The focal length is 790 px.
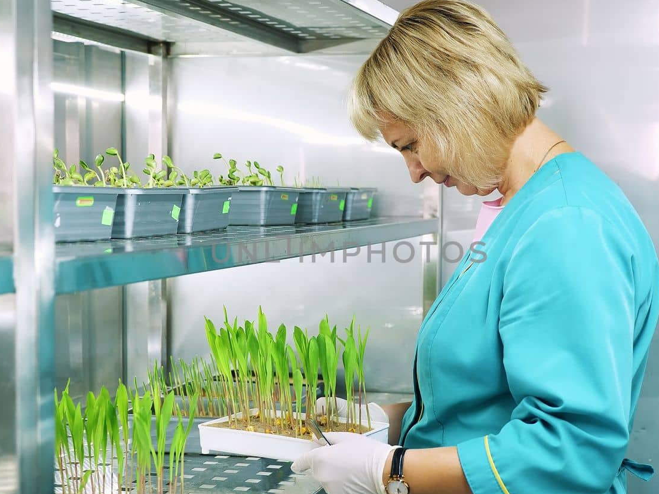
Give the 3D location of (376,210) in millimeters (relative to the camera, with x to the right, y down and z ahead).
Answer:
(130, -102, 2189)

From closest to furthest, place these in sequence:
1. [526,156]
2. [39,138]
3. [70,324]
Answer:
[39,138], [526,156], [70,324]

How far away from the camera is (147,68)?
2.18 m

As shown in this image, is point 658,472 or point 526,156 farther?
point 658,472

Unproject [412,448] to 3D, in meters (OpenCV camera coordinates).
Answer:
(0.14, 0.33, 1.29)

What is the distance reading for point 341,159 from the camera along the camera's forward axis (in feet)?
7.17

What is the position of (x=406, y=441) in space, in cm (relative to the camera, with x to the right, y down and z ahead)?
(13, 33, 132)

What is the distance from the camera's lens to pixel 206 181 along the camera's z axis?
1.52 meters

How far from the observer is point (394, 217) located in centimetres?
214

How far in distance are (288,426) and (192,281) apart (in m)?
0.78

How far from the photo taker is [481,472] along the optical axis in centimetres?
102

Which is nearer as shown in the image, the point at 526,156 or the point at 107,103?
the point at 526,156

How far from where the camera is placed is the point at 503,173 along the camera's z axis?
1221mm

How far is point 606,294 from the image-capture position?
0.98 metres

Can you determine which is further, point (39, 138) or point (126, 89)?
point (126, 89)

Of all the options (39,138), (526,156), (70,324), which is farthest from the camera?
(70,324)

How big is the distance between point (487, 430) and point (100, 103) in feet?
4.55

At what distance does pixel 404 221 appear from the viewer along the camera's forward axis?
76.1 inches

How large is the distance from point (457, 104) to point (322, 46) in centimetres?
106

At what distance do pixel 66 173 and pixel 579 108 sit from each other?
4.40ft

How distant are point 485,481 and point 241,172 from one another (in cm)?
134

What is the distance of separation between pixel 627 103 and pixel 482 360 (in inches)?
47.4

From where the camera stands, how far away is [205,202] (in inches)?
52.0
